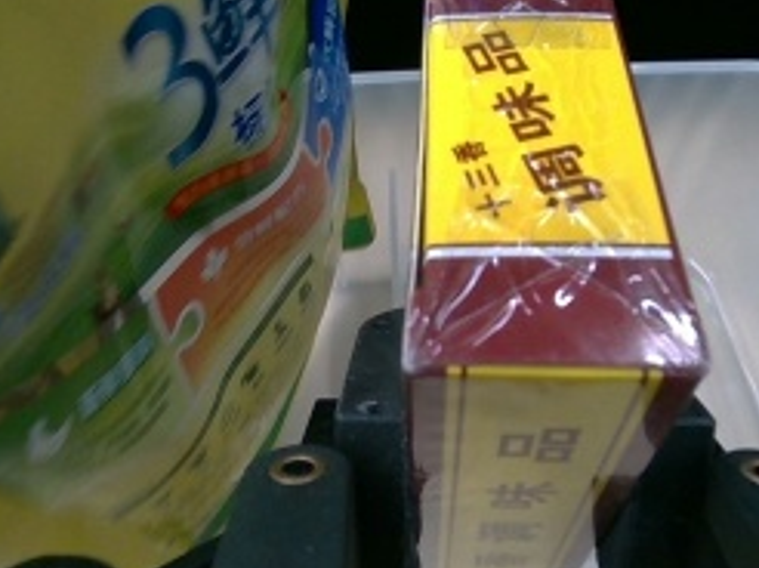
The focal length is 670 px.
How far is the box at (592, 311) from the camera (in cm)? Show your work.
True span ≈ 2.4 cm
Edge pixels: (405, 311), (698, 311)
Span in the image = 698 - 405 = 293 px
Depth = focal length × true span / span in the image = 670 × 2.4 / 293 = 5.5 cm
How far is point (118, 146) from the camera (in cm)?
9.4
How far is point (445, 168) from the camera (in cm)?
6.3
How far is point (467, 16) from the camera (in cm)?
7.6
